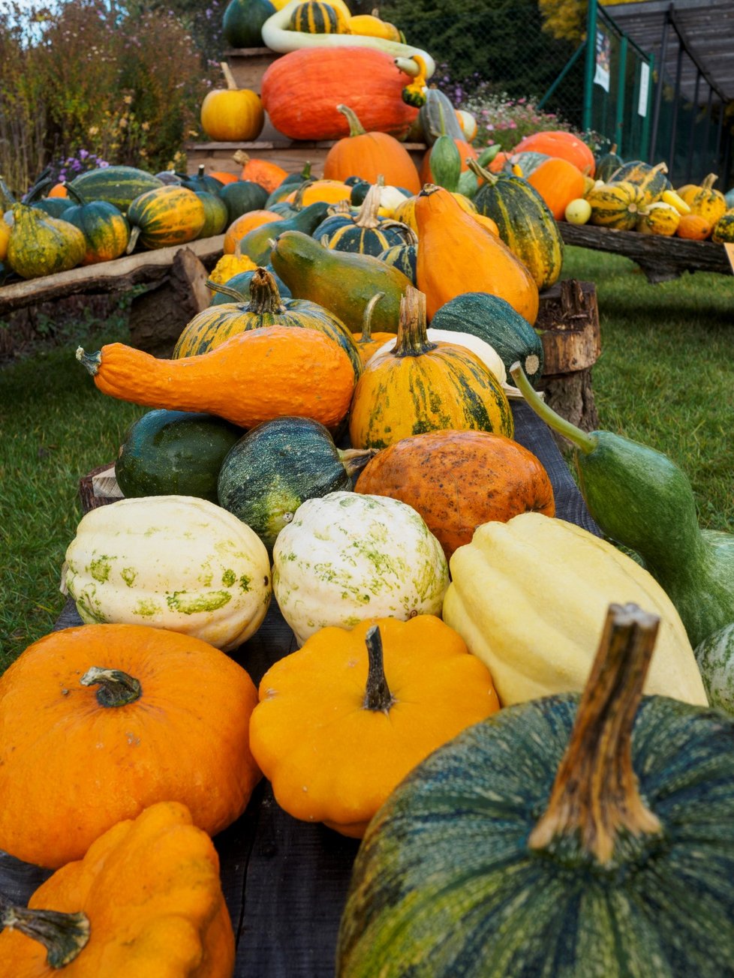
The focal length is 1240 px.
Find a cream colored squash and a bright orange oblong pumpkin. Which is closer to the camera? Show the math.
Cream colored squash: pixel (557, 608), depth ~ 75.8 cm
Bright orange oblong pumpkin: pixel (460, 481), depth ~ 94.1 cm
Comparison: 75.8 < 94.1
Answer: cream colored squash
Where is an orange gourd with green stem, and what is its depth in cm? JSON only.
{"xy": [235, 376], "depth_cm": 103.7}
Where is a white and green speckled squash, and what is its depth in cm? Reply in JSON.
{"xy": [170, 568], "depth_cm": 86.2}
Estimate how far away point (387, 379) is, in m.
1.12
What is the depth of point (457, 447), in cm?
96.0
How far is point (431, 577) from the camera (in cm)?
87.6
